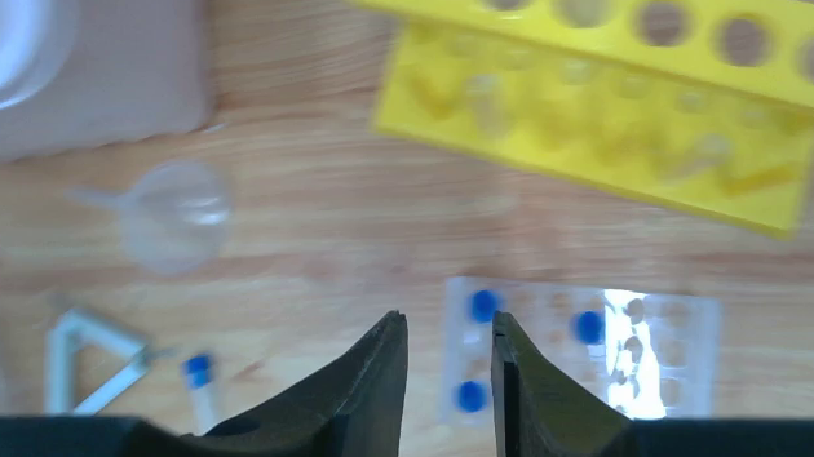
Hey, is the blue cap at (478, 301) within 0.1 m of your fingertips right now? Yes or no?
Answer:
no
